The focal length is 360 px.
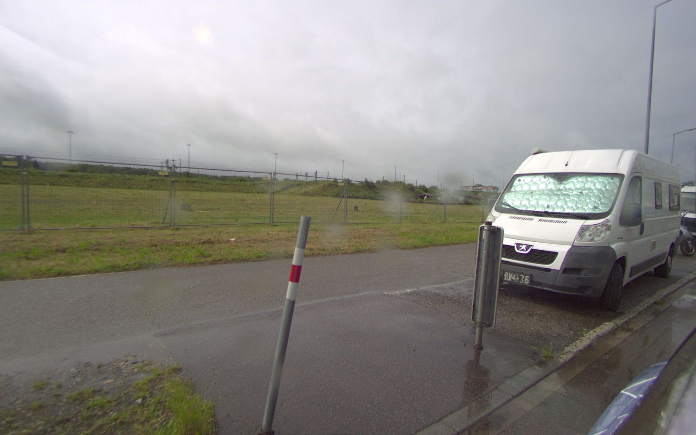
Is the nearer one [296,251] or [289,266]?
[289,266]

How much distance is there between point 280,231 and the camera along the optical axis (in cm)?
1125

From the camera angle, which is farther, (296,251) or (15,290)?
(296,251)

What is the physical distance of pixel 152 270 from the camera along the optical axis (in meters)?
5.90

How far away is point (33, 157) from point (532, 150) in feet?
39.4

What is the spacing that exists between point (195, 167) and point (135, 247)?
4945 mm

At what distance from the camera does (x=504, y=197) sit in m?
6.53

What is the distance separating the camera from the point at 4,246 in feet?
21.8

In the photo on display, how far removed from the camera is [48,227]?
33.5 feet

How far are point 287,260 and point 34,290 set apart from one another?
388 cm

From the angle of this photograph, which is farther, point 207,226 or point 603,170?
point 207,226

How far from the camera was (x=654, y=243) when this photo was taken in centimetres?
628

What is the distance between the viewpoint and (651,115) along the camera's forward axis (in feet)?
42.1

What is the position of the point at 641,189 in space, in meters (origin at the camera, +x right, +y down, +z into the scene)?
(4.81, -0.38, 5.80)

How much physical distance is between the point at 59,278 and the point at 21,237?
413 cm

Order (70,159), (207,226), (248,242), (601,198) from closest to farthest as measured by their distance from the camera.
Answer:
(601,198) → (248,242) → (70,159) → (207,226)

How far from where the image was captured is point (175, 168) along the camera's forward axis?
36.9ft

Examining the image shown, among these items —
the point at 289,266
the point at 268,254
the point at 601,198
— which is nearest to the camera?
the point at 601,198

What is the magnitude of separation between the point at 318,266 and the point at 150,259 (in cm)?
295

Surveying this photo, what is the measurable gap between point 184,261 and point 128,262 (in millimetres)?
896

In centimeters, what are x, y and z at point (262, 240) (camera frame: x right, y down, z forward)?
(-207, 67, 927)

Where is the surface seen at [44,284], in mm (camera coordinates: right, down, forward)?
(-4137, 942, 4973)

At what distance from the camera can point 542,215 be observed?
223 inches
